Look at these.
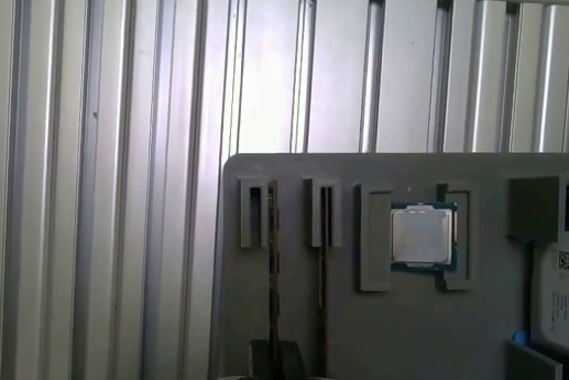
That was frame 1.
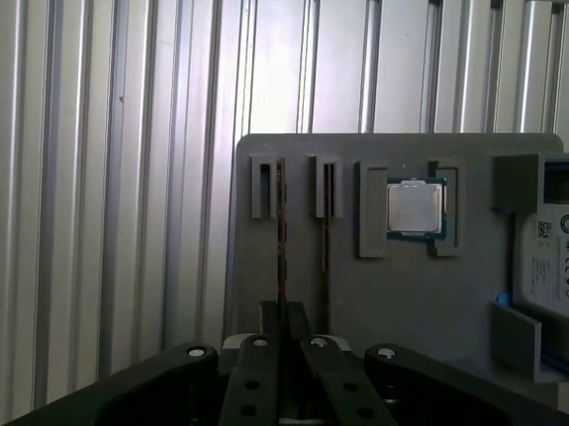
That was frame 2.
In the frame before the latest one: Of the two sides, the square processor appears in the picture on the right.
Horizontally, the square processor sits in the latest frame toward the right.
